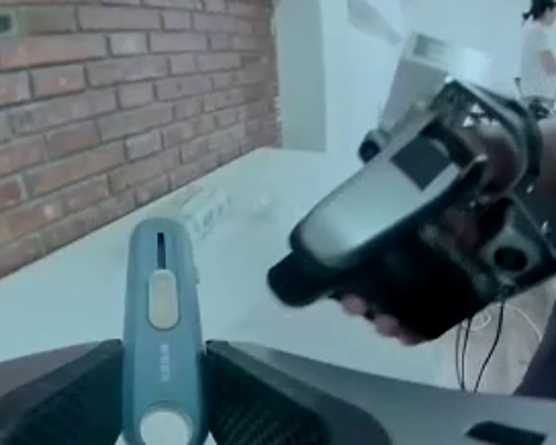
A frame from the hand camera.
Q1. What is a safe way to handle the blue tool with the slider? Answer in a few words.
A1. Hold its body with the blade retracted.

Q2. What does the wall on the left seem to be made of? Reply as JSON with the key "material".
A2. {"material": "brick"}

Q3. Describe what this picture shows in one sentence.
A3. A gripper holds a blue tool with a pale slider above a white surface, while a hand holds a black and grey device on the right and a brick wall runs along the left.

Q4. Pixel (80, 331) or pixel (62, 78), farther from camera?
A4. pixel (62, 78)

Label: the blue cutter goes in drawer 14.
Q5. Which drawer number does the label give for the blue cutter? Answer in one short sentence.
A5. The label gives drawer 14.

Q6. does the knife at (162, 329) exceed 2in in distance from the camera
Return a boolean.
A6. True

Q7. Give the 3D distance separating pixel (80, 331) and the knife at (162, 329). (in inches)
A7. 12.4

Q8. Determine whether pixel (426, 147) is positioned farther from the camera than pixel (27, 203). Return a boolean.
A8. False

